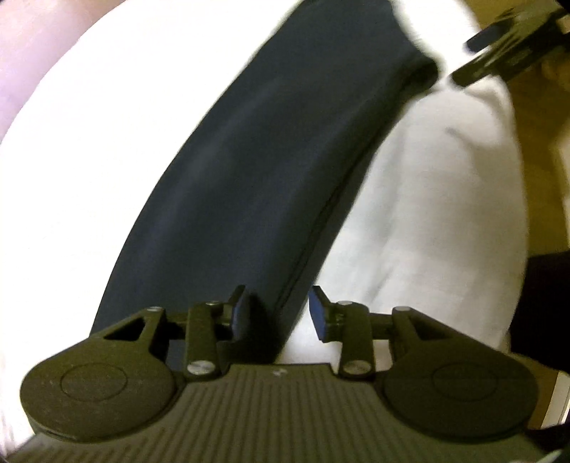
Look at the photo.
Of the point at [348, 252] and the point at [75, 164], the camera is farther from the point at [75, 164].
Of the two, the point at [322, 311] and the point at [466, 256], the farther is the point at [466, 256].
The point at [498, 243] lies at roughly 19 cm from the camera.
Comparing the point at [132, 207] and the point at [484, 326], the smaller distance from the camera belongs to the point at [484, 326].
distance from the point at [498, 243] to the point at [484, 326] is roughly 8 cm
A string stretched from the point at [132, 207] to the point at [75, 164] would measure 21 cm.
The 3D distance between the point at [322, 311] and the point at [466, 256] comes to 17 cm.
